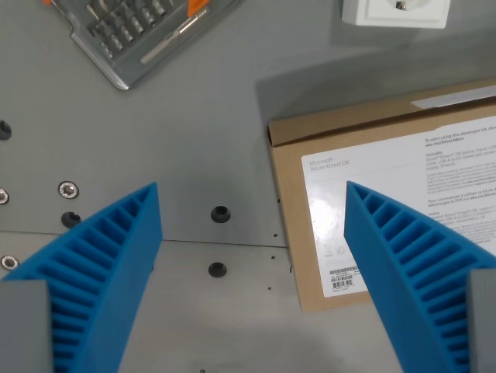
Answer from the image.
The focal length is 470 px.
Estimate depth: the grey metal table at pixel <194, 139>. approximately 39.8 centimeters
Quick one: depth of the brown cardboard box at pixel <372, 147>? approximately 33.8 centimeters
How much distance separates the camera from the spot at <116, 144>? approximately 39.8 centimeters
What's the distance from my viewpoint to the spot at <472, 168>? approximately 34.5 centimeters
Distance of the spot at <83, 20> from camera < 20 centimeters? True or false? false
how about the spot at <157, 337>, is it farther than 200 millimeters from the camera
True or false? true
